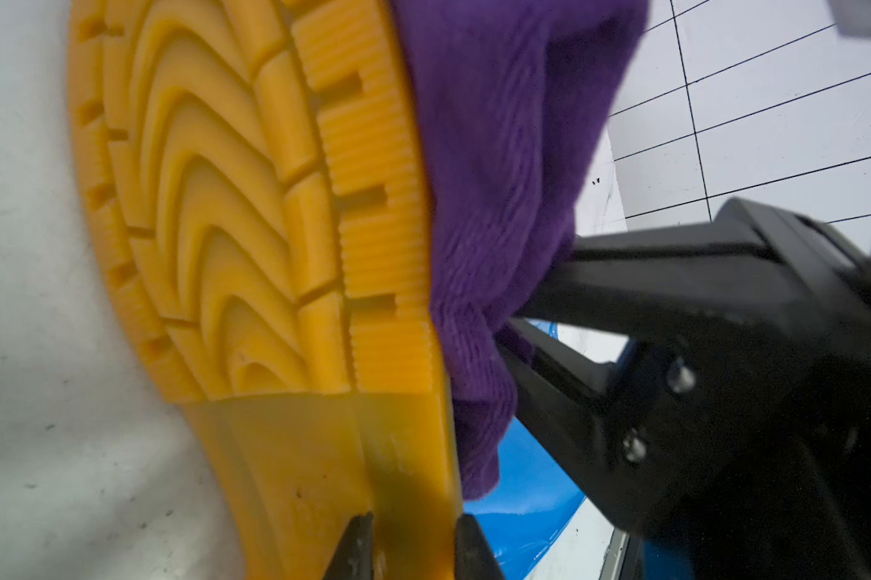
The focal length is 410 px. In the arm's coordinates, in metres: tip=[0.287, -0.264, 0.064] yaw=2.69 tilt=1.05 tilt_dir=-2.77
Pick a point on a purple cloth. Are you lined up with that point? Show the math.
Purple cloth: pixel (499, 118)
Spot straight below the gripper: (395, 531)
Error right in the image ≈ -0.027 m, after correcting for the viewing angle (in raw pixels, the point is right of the landing spot)
Error up in the image ≈ 0.066 m
Image right, in the arm's axes = (cos(yaw), sin(yaw)) = (cos(2.69), sin(2.69)) = (-0.900, 0.436)
Image up, in the arm's axes = (-sin(yaw), cos(yaw)) = (-0.436, -0.900)
Move = error right × image right + error up × image up = -0.027 × (-0.900, 0.436) + 0.066 × (-0.436, -0.900) = (-0.004, -0.071) m
New position = tip + move = (0.287, -0.264) + (-0.004, -0.071) = (0.283, -0.335) m
Length of the move = √((-0.004)² + (-0.071)²) = 0.071 m
Lined up (within 0.02 m)? 0.071 ≥ 0.02, so no
